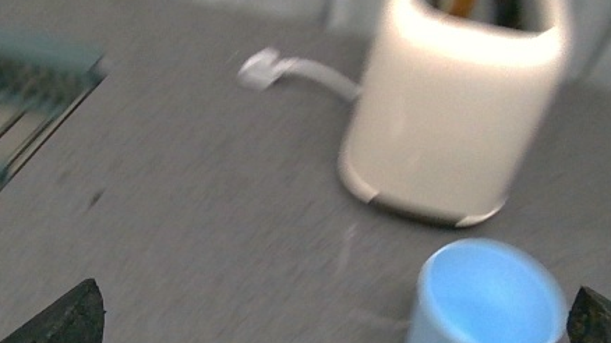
Using the gripper's own axes, the move from the fingertips to the cup seen at [491, 308] is 13 cm right, 18 cm down and 20 cm forward.
